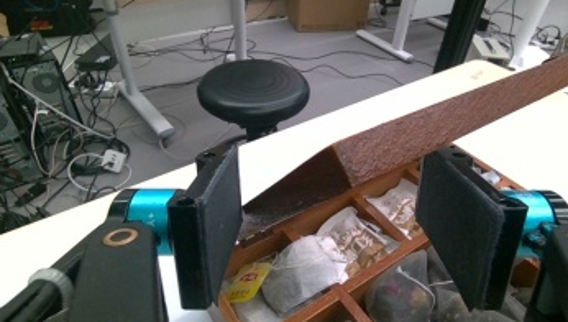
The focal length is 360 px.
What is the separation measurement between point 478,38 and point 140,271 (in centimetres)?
247.2

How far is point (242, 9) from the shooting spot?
1749 millimetres

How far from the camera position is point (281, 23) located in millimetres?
2666

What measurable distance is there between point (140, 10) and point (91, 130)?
21.87 inches

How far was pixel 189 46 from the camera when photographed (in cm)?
229.9

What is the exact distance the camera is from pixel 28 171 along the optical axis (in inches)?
51.11

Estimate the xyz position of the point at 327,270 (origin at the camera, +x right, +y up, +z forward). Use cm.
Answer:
(2.8, -6.9, 22.4)

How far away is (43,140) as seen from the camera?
1.390 m

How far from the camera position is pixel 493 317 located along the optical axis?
0.667 feet

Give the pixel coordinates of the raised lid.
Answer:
(476, 114)

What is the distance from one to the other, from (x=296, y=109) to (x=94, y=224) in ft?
2.285

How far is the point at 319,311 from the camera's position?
0.669 ft

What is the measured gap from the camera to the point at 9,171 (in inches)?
48.98

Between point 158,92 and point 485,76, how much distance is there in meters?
1.603

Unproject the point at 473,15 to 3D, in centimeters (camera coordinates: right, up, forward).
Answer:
(69.6, 53.3, 128.0)

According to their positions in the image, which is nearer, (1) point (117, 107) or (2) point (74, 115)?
(2) point (74, 115)

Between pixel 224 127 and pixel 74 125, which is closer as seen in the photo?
pixel 74 125

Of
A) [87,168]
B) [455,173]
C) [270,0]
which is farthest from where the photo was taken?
[270,0]
